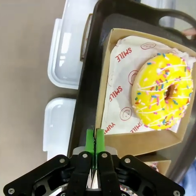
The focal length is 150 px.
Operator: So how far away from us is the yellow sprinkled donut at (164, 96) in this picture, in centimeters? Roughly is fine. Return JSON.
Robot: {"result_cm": 15}
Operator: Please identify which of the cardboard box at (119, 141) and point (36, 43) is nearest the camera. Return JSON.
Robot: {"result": "cardboard box at (119, 141)"}
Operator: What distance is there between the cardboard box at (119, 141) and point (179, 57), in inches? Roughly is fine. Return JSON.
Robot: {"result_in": 5}
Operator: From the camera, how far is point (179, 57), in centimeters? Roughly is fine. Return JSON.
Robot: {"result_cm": 15}
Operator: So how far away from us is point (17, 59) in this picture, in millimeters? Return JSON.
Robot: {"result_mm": 364}
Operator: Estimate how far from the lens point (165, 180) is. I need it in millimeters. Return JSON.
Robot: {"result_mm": 76}
